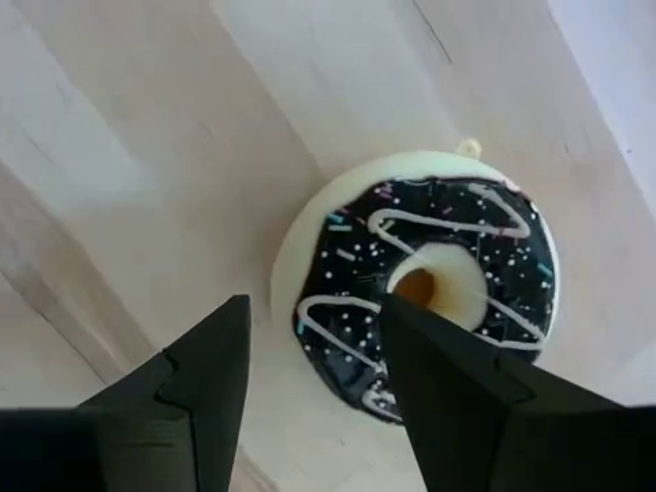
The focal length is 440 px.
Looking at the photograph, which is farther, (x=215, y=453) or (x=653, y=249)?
(x=653, y=249)

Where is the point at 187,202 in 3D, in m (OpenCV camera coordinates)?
(-0.043, -0.013, 0.132)

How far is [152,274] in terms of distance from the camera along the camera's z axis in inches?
5.23

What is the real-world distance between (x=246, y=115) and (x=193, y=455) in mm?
100

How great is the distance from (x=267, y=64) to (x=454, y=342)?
95mm

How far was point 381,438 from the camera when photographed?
0.161m

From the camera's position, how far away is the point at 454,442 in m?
0.076

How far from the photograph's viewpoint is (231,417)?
8.2 centimetres

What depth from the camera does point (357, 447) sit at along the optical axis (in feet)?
0.522

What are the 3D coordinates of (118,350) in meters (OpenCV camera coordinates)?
(-0.066, 0.033, 0.134)

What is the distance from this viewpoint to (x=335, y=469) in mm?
159

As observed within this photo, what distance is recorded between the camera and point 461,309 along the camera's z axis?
0.427ft

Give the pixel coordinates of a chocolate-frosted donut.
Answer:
(417,295)

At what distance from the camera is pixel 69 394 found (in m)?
0.133

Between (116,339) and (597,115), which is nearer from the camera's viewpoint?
(116,339)

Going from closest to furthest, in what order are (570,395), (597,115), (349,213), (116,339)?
(570,395), (349,213), (116,339), (597,115)

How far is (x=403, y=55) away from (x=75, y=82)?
9.8 cm

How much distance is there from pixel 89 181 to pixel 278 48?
0.068m
